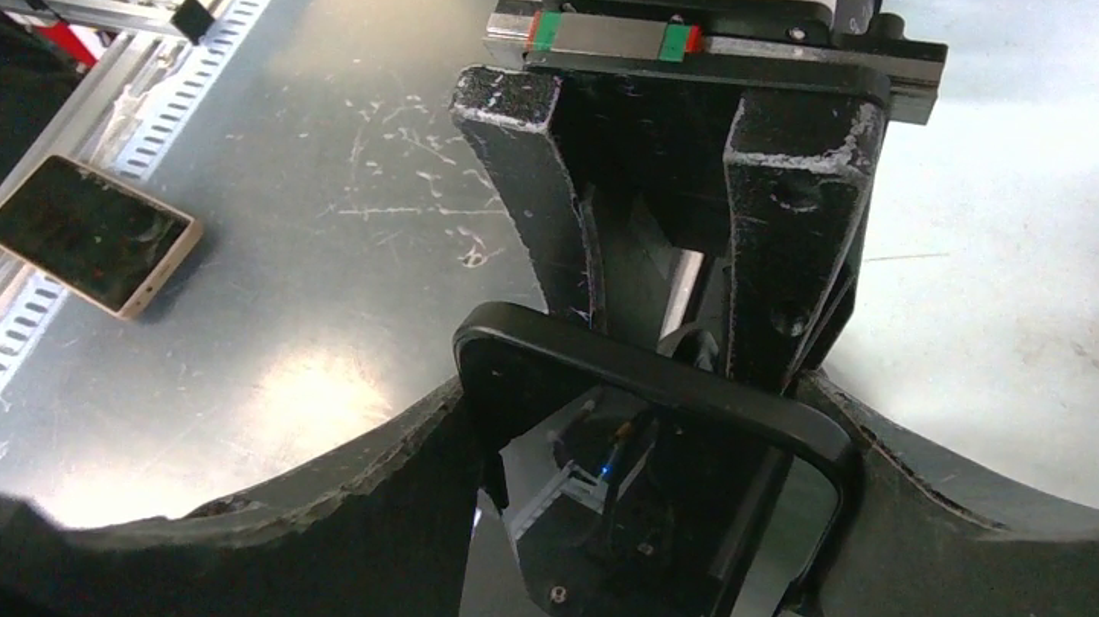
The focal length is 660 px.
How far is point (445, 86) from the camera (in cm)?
47.5
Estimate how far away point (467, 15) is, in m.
0.501
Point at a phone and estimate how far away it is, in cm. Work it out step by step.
Location: (78, 226)
Opposite edges: (61, 283), (121, 183)
Size in pixels = sqrt((121 - 61)^2 + (283 - 183)^2) = 117 px
True size ≈ 7.9 cm
Distance = focal length * true size / size in pixels = 660 * 7.9 / 117 = 44.6 cm
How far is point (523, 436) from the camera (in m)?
0.124
